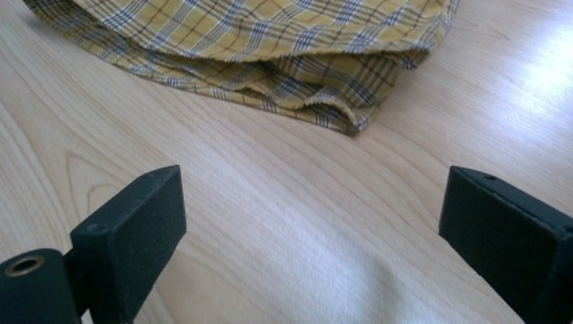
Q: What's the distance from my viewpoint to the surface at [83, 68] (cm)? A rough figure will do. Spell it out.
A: Twenty centimetres
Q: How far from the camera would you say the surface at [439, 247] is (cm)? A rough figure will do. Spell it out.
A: Thirteen centimetres
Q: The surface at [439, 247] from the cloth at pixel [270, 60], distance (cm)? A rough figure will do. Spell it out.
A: Fourteen centimetres
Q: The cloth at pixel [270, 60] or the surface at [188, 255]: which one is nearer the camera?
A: The surface at [188, 255]
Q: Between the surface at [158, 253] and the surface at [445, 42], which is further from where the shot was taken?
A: The surface at [445, 42]
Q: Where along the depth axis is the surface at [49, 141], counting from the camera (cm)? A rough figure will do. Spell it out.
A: Sixteen centimetres
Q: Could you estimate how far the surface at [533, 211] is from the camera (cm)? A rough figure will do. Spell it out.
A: Seven centimetres
